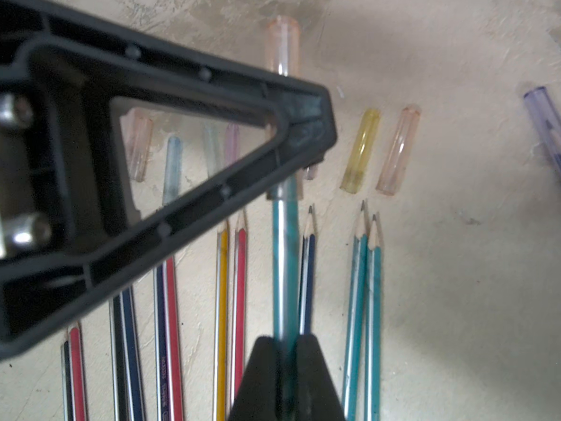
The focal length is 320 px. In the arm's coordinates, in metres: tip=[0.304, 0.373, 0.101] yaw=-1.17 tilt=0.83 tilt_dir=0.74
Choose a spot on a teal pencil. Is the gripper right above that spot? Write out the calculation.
Teal pencil: at (282, 270)
Where the gripper would land: (341, 327)
Gap right in the image ≈ -0.002 m
Gap up in the image ≈ 0.025 m
Image right, in the arm's axes = (cos(yaw), sin(yaw)) = (cos(-1.17), sin(-1.17)) = (0.390, -0.921)
Image up, in the arm's axes = (-sin(yaw), cos(yaw)) = (0.921, 0.390)
Move = gap right · image right + gap up · image up = -0.002 · (0.390, -0.921) + 0.025 · (0.921, 0.390) = (0.022, 0.012) m
Goal = tip + move = (0.304, 0.373) + (0.022, 0.012) = (0.326, 0.385) m
Distance to move = √(0.022² + 0.012²) = 0.025 m
Lined up (within 0.02 m)? 0.025 ≥ 0.02, so no
